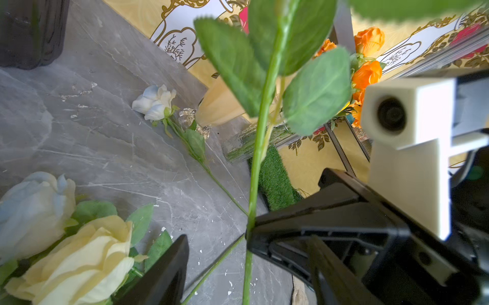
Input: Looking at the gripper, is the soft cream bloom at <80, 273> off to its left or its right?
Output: left
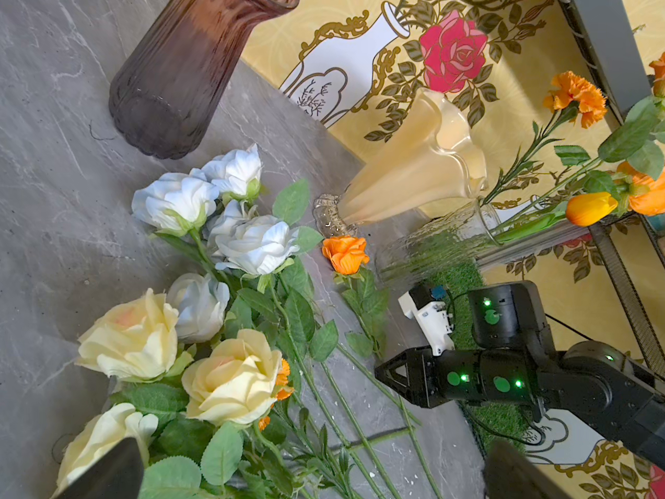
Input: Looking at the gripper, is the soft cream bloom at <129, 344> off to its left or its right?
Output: left
